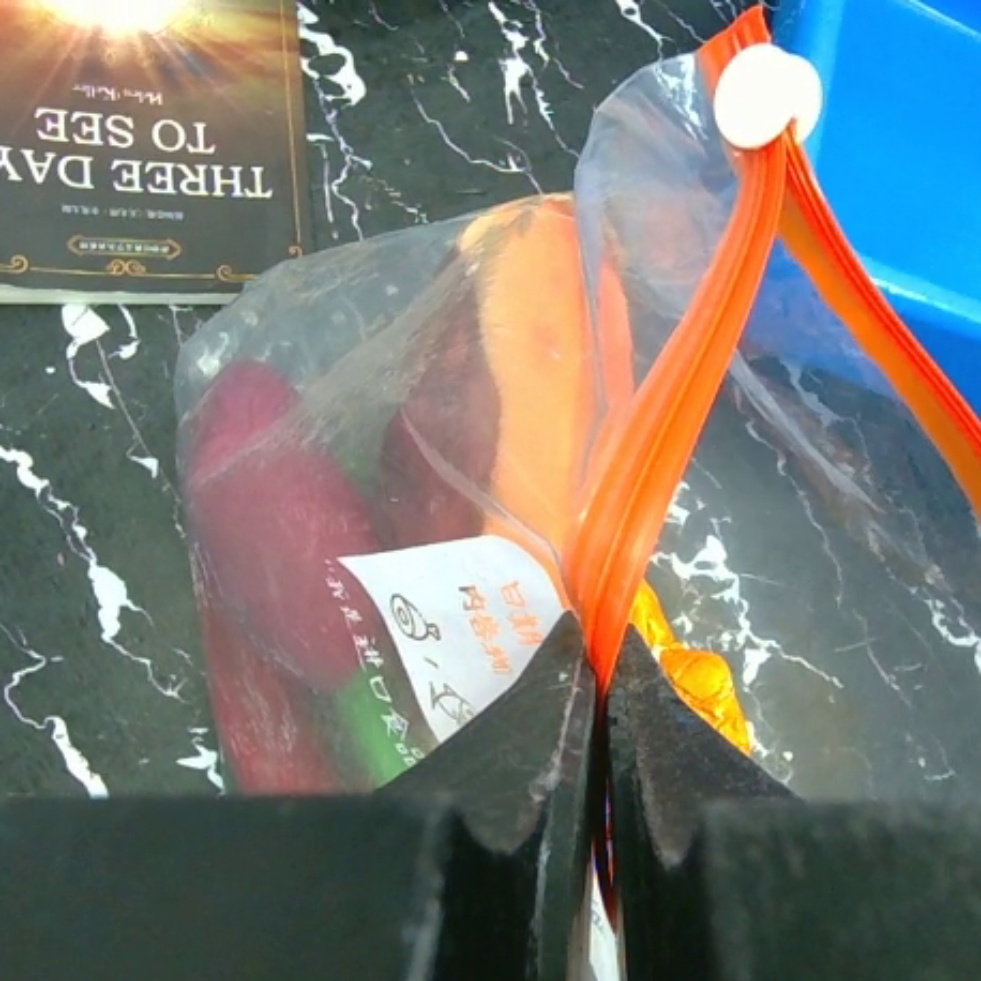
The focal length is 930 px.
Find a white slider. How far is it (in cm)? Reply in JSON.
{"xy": [772, 91], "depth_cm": 14.3}
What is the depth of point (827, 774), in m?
0.427
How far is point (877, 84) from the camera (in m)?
0.510
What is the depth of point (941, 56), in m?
0.530
